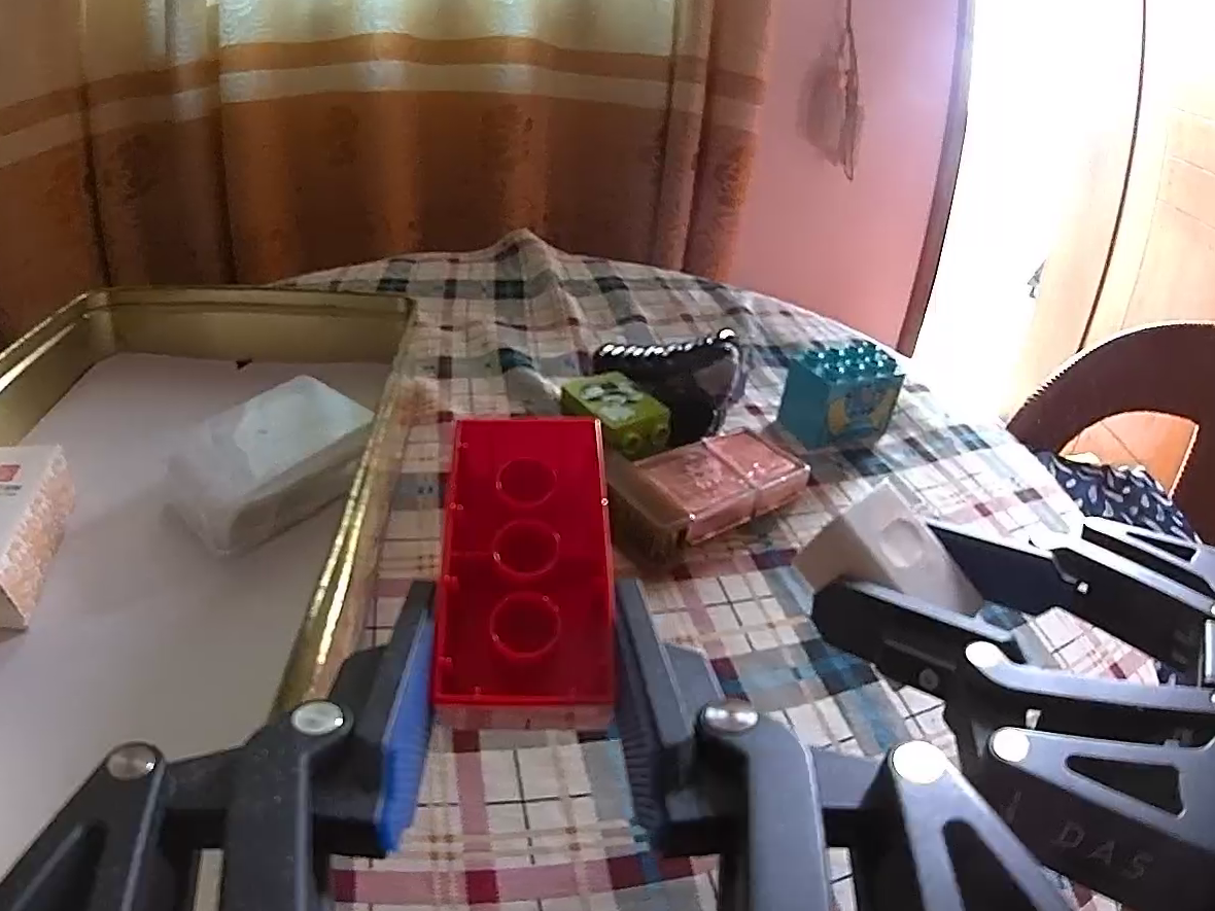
Q: Let's figure out how wide the red toy brick is.
A) 3.1 centimetres
B) 1.8 centimetres
A: A
Q: Need depth of the red toy brick from the camera.
A) 22.8 centimetres
B) 103.1 centimetres
C) 48.5 centimetres
D) 10.7 centimetres
A: D
Q: Please estimate how far the red toy brick @ 521,617 lies from the gold-rimmed tin tray @ 252,328.
A) 25.7 centimetres
B) 100.9 centimetres
C) 50.9 centimetres
A: A
